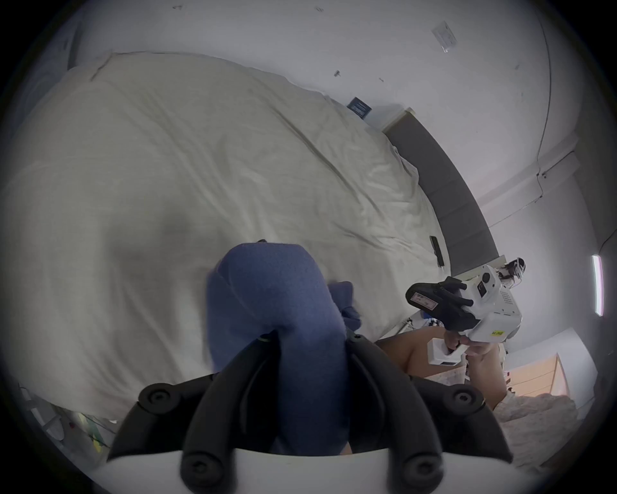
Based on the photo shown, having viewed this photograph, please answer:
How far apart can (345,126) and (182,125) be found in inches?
28.21

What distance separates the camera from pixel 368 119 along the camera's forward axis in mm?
1114

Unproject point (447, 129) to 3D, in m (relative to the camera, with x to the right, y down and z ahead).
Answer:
(1.338, -1.143, 1.189)

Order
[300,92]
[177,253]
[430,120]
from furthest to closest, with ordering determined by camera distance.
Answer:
[430,120] → [300,92] → [177,253]

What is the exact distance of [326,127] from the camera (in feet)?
1.898

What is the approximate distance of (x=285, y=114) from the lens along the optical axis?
1.511ft

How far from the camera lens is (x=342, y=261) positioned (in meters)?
0.361

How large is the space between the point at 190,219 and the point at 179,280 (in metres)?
0.085

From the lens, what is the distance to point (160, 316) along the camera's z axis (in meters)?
0.157

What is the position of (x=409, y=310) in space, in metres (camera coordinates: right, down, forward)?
(0.298, 0.185, 0.469)

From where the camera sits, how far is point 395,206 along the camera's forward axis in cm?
63.7

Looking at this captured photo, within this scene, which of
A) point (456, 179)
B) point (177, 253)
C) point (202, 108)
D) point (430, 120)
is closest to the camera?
point (177, 253)

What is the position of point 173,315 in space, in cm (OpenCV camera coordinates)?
(-15.9, 8.0, 16.7)

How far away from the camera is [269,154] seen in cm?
35.2

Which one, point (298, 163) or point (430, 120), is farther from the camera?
point (430, 120)

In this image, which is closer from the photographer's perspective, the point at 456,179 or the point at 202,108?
the point at 202,108

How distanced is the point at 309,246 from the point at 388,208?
16.13 inches

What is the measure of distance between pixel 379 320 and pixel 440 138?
1948mm

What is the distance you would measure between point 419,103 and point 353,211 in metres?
1.360

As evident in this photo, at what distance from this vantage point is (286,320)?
9.3 centimetres

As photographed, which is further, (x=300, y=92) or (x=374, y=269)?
(x=300, y=92)

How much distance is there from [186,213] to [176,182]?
0.058 metres

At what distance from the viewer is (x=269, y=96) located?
467mm
